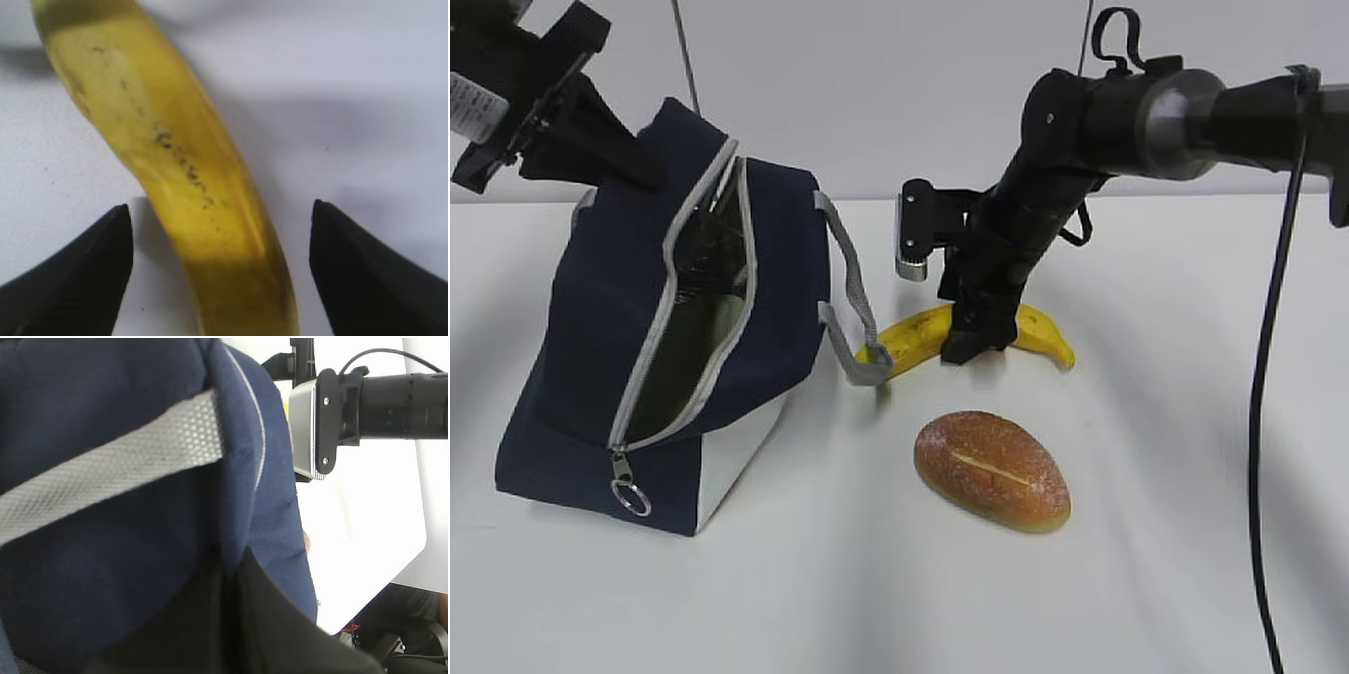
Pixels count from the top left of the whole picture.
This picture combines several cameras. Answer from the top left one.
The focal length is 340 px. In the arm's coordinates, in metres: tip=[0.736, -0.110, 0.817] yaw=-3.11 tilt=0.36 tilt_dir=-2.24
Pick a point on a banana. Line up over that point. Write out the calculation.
Banana: pixel (174, 139)
Going straight down, the gripper lands at: (222, 227)
Gap right in the picture ≈ -0.018 m
Gap up in the picture ≈ 0.033 m
Picture right, in the arm's axes = (cos(yaw), sin(yaw)) = (cos(-3.11), sin(-3.11)) = (-1.000, -0.032)
Picture up, in the arm's axes = (-sin(yaw), cos(yaw)) = (0.032, -1.000)
Move = gap right × picture right + gap up × picture up = -0.018 × (-1.000, -0.032) + 0.033 × (0.032, -1.000) = (0.019, -0.032) m
New position = tip + move = (0.736, -0.110) + (0.019, -0.032) = (0.755, -0.142) m
Length of the move = √(0.019² + (-0.032)²) = 0.037 m
Lined up before moving (within 0.02 m)? 0.037 ≥ 0.02, so no
